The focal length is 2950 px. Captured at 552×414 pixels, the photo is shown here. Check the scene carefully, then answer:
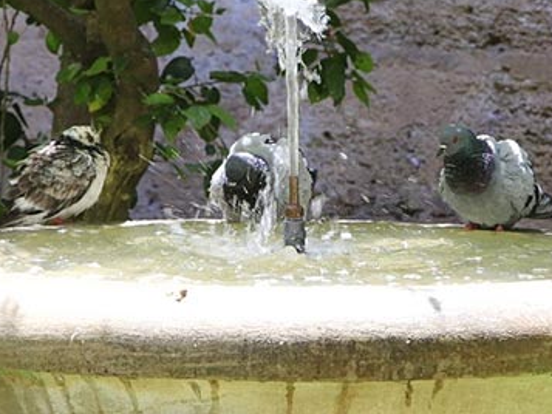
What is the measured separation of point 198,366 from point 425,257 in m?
1.94

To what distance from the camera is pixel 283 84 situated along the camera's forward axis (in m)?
9.84

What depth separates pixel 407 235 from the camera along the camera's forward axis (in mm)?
6585

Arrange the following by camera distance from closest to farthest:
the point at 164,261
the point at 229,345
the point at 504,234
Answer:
the point at 229,345, the point at 164,261, the point at 504,234

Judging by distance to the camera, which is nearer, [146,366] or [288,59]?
[146,366]

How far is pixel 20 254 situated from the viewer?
215 inches

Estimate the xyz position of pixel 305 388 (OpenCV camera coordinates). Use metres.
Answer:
(0.04, 0.24, 3.95)

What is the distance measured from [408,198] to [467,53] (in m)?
0.54

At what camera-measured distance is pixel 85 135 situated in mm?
7168

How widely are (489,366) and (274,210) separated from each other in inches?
112

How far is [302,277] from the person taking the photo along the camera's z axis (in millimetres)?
4986

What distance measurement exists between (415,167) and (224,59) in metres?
0.77

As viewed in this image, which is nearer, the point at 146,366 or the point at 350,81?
the point at 146,366

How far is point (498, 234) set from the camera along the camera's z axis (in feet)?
21.9

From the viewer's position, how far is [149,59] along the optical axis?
748 cm

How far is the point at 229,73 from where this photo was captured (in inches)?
297

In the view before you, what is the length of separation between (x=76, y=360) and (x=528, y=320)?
1.98 ft

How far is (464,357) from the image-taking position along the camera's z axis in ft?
12.6

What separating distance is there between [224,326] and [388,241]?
2.53 m

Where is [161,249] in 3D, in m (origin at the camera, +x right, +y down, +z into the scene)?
(-0.23, 0.08, 5.82)

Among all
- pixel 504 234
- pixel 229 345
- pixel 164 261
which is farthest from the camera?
pixel 504 234

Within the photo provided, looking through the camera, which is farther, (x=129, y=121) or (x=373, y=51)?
(x=373, y=51)

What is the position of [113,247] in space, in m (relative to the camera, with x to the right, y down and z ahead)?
(-0.32, 0.08, 5.80)
